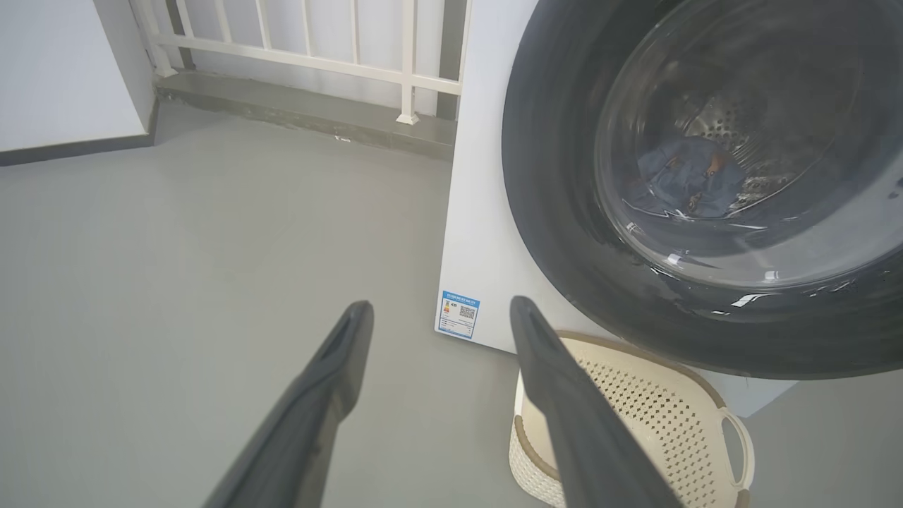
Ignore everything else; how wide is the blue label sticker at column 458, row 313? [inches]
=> 2.5 in
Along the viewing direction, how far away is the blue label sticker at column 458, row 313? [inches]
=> 22.8 in
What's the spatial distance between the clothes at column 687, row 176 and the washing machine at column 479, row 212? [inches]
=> 11.7 in
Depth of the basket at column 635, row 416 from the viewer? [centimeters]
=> 53.0 cm
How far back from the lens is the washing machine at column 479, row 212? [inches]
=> 18.0 in
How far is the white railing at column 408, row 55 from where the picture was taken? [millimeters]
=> 990 mm
